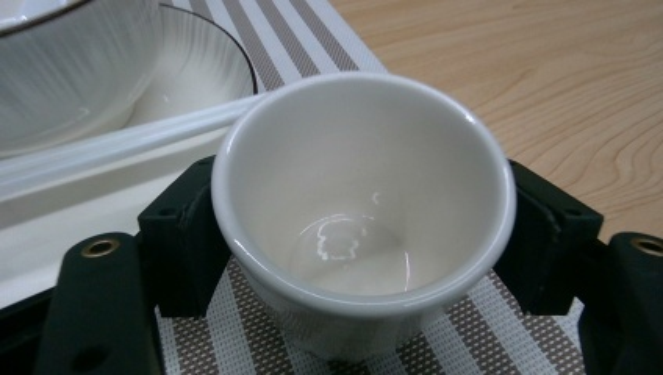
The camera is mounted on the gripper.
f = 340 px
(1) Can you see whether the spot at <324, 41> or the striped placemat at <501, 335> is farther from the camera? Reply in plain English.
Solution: The spot at <324, 41> is deeper.
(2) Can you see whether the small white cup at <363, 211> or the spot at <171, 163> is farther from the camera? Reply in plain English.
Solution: The spot at <171, 163> is deeper.
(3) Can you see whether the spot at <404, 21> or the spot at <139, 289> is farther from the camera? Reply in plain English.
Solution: The spot at <404, 21> is deeper.
